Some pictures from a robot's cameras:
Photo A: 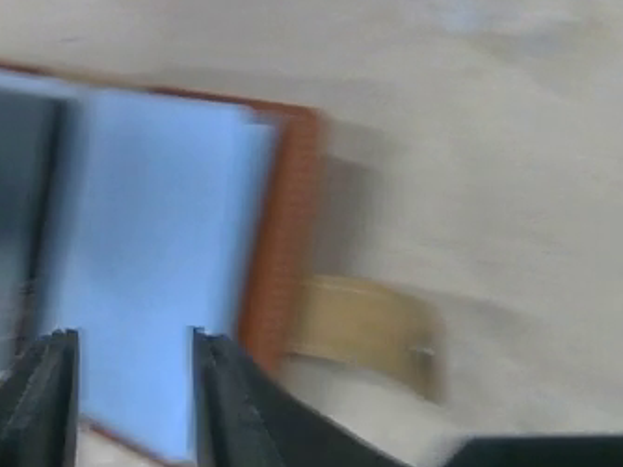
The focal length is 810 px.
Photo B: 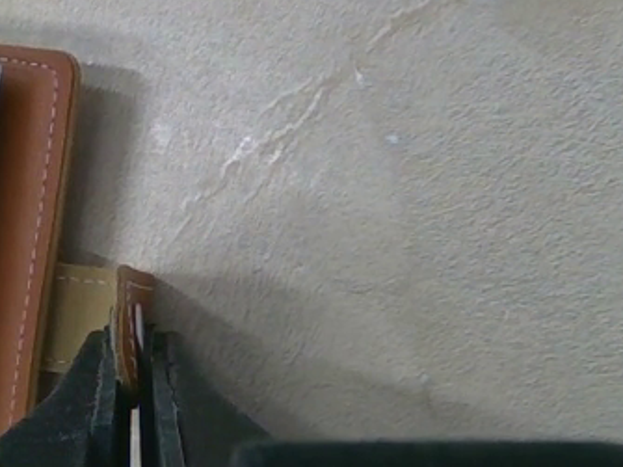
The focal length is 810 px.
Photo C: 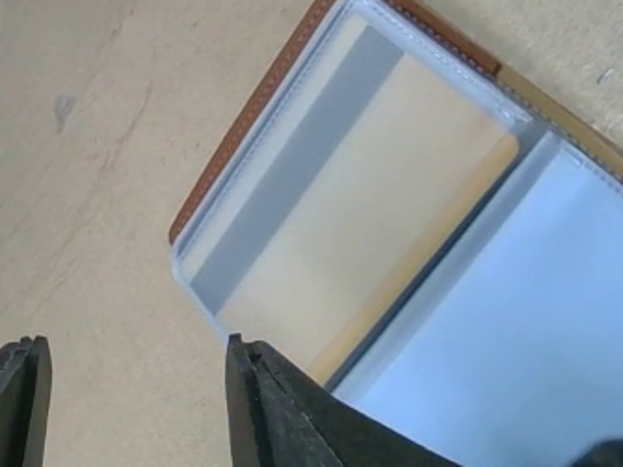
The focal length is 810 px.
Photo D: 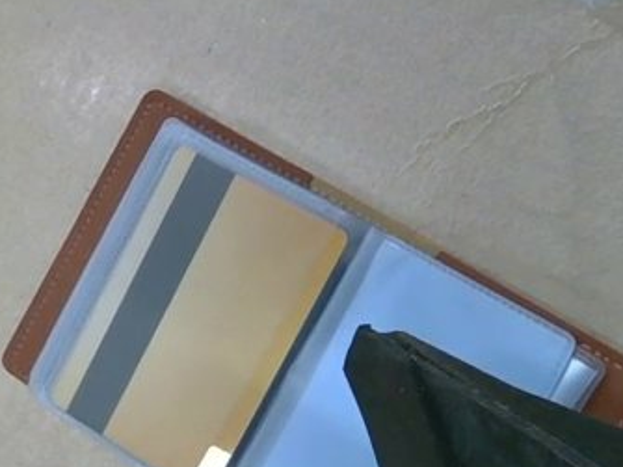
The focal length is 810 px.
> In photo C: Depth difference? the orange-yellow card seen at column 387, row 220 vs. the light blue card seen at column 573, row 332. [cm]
around 3.3 centimeters
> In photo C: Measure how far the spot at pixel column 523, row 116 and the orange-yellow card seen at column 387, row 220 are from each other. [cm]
around 3.8 centimeters
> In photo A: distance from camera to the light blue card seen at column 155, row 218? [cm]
around 22.8 centimeters
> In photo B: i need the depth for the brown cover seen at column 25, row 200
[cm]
around 14.6 centimeters
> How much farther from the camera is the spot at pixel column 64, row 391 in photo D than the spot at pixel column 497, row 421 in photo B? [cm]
9.3 centimeters
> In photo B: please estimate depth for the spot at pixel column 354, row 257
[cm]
around 14.6 centimeters
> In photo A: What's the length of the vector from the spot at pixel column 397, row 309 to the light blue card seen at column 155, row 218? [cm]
around 7.2 centimeters
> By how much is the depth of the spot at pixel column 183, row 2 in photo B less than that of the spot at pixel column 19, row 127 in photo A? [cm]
8.4 centimeters
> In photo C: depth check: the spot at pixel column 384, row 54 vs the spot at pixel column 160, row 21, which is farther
the spot at pixel column 160, row 21
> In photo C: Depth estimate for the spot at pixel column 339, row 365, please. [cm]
around 19.8 centimeters
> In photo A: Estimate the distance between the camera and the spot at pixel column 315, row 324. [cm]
around 23.7 centimeters
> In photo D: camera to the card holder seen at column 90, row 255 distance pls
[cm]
around 25.4 centimeters
